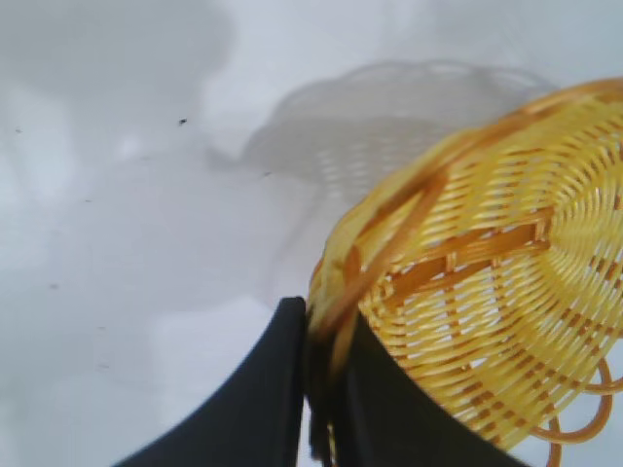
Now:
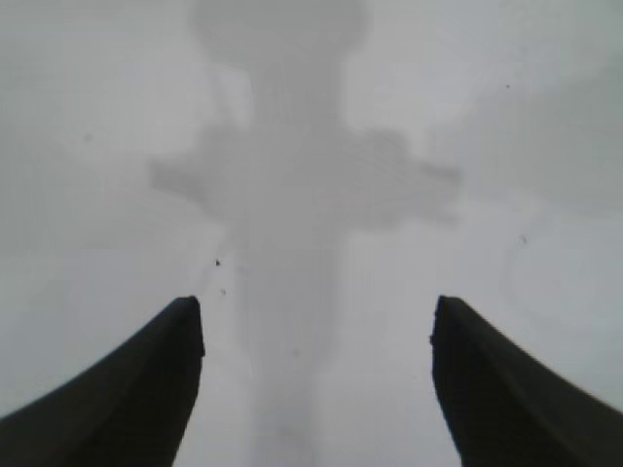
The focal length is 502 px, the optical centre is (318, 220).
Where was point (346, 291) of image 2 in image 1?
out of view
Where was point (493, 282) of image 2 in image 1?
out of view
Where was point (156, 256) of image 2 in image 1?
out of view
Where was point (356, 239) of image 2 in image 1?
out of view
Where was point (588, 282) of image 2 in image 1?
out of view
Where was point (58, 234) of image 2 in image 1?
out of view
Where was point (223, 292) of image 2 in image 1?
out of view
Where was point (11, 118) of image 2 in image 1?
out of view
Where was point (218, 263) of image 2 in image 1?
out of view
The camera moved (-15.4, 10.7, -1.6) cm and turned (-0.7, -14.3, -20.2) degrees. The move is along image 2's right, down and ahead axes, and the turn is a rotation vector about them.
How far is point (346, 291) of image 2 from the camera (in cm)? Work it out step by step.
Match in image 1: out of view, so can't triangulate
Depth by eye ≈ 30.5 cm
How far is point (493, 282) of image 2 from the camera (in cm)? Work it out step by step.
Match in image 1: out of view, so can't triangulate
Depth by eye ≈ 29.2 cm
